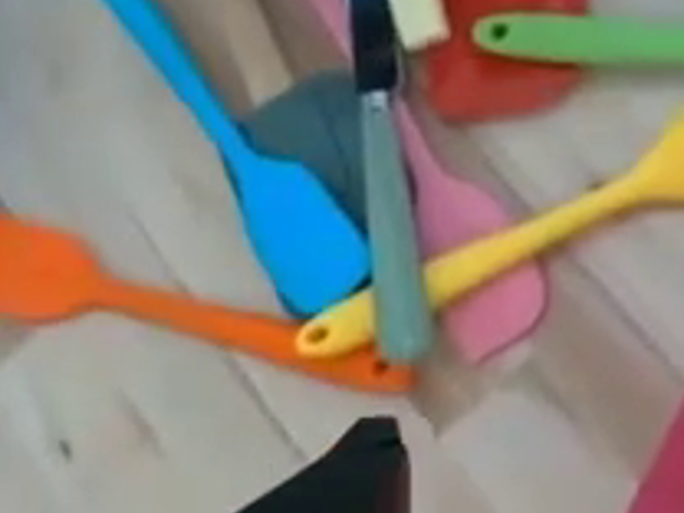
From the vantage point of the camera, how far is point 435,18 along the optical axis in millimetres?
398

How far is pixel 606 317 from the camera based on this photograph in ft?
1.186

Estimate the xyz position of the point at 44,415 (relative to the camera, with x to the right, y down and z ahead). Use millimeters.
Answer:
(-114, 64, 447)

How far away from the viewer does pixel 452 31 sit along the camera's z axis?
0.403m

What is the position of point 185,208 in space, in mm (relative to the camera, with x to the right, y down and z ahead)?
(-59, -19, 442)

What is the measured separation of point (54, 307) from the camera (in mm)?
457

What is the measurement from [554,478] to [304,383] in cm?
10.2

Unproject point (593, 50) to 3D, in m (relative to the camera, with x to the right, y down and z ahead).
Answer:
(0.090, -0.073, 0.370)

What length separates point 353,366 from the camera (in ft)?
1.270

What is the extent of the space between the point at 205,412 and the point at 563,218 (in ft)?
0.512

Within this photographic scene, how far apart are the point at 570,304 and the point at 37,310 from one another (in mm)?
221

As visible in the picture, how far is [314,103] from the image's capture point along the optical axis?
41.9 centimetres

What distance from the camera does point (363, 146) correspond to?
0.396m

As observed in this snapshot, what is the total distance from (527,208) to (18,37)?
25.0 cm

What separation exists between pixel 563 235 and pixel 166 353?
164 mm

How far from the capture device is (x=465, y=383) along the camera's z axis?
37.7 cm

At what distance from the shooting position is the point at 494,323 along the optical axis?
375 mm
